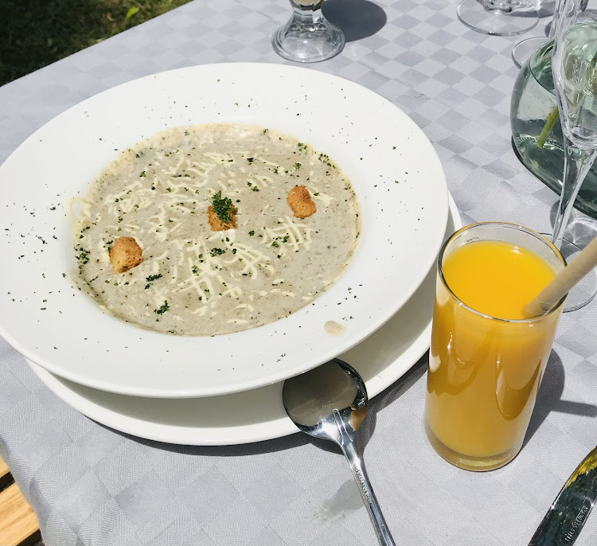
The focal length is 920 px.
Query: Say which is more distant from the camera: the glass of orange juice @ (488, 341) or the wine glass base @ (308, 41).
Result: The wine glass base.
Query: Say which is more distant from the camera: the glass tumbler rim @ (475, 310) or the white charger plate @ (259, 401).
Result: The white charger plate.
Query: Say which is more distant from the camera: the point at (571, 29) or the creamy mushroom soup @ (189, 243).
Result: The creamy mushroom soup @ (189, 243).
Query: Say which is more distant from the camera: the point at (485, 181) or the point at (38, 272).
Result: The point at (485, 181).
Query: what is distance of the crouton @ (125, 255) to the camera
Result: The camera is 58.6 centimetres from the crouton @ (125, 255).
Query: What depth would a depth sensor at the camera report for the point at (332, 264)?
Result: The point at (332, 264) sits about 58.3 centimetres away.
